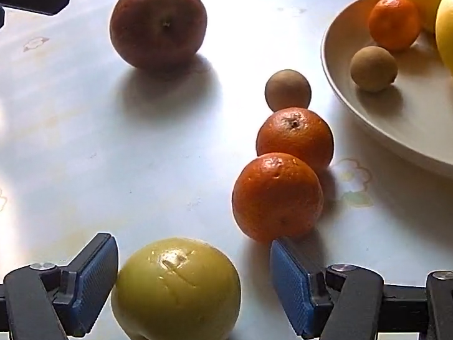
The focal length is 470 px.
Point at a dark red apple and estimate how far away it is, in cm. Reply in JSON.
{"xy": [159, 20], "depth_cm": 28.8}
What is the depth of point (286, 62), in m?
0.299
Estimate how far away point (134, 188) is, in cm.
24.2
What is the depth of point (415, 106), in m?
0.239
